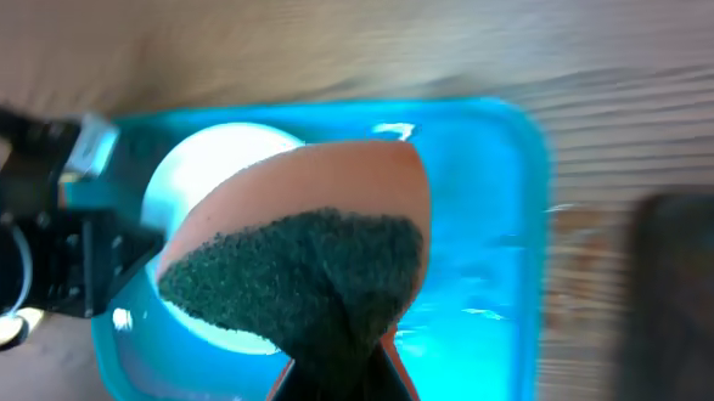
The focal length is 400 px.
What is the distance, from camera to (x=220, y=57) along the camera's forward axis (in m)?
0.32

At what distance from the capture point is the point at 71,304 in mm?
239

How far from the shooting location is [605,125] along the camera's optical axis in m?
0.26

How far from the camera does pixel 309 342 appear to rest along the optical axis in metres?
0.07

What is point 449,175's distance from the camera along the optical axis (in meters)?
0.29

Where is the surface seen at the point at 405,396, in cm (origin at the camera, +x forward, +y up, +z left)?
(6.2, -3.1, -0.8)

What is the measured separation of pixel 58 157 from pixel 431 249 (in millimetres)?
260

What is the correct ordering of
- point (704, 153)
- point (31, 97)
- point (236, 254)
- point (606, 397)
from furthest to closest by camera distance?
point (31, 97) > point (606, 397) > point (704, 153) > point (236, 254)

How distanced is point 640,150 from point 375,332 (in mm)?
266

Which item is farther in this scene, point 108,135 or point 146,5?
point 146,5

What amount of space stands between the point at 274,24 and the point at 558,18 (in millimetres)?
199

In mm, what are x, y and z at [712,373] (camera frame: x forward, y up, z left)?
(273, -117, -239)

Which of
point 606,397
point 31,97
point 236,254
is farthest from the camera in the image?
point 31,97

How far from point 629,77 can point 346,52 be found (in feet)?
0.61

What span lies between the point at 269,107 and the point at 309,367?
267mm

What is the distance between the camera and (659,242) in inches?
10.49

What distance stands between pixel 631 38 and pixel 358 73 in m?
0.17

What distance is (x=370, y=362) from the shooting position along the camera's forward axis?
0.07 meters

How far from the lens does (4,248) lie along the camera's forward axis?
206 millimetres

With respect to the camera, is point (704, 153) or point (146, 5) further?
point (146, 5)

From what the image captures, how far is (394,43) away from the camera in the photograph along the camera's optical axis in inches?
11.16

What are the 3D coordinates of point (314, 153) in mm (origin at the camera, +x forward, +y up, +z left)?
(87, 10, 9)
